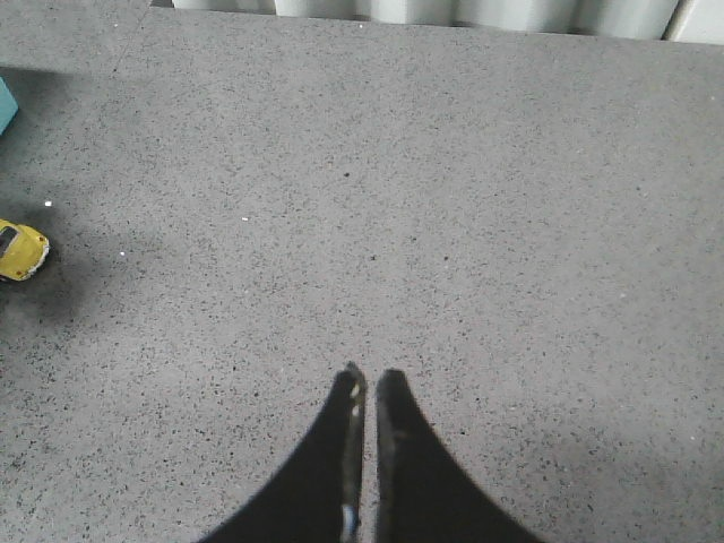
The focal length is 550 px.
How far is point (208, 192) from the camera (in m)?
0.500
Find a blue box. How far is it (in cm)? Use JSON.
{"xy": [6, 104], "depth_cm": 54.2}
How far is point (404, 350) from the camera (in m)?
0.415
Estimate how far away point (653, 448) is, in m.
0.372
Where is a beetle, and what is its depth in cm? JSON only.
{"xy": [20, 252], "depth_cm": 43.9}
